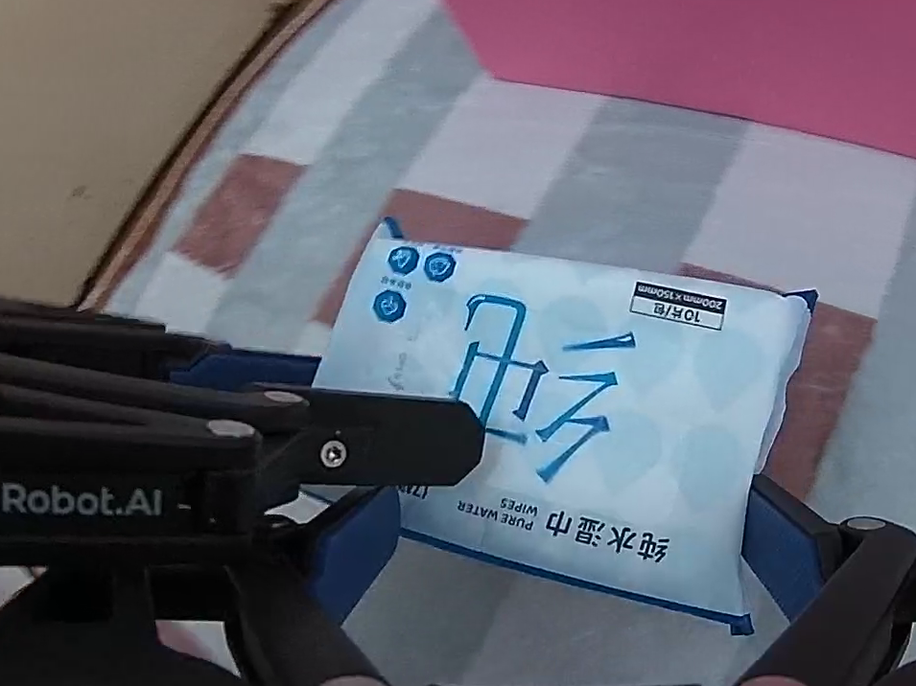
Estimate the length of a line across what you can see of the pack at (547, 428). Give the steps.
True size ≈ 6.4 cm
Edges: (519, 570), (582, 262)
Apparent size = √((582 − 519)² + (570 − 262)²) = 314 px
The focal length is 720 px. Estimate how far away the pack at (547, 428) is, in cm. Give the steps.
Depth = focal length × true size / apparent size = 720 × 6.4 / 314 = 14.7 cm
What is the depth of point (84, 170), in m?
0.342
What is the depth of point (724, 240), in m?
0.237
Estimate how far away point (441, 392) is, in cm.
14.8
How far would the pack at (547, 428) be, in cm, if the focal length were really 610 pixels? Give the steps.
Depth = focal length × true size / apparent size = 610 × 6.4 / 314 = 12.4 cm
